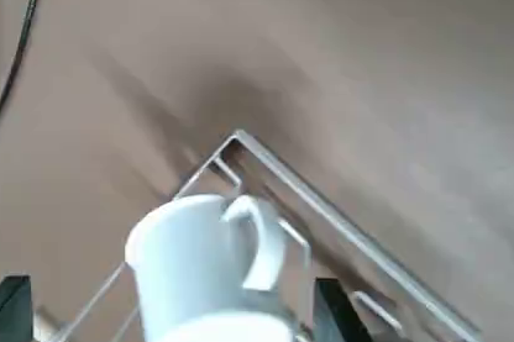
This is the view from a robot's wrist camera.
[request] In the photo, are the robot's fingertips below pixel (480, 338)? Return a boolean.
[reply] false
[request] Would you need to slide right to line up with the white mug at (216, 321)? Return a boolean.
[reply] true
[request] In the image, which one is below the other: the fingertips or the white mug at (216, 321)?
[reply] the white mug at (216, 321)
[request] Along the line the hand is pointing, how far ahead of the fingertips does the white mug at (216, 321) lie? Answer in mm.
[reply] 31
